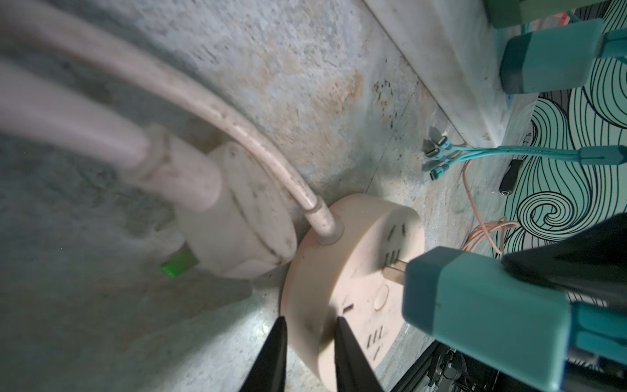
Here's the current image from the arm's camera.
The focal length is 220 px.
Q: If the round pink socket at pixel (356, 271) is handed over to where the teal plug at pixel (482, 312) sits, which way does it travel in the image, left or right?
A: Right
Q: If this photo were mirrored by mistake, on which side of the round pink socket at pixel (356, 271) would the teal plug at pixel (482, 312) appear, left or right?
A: Left
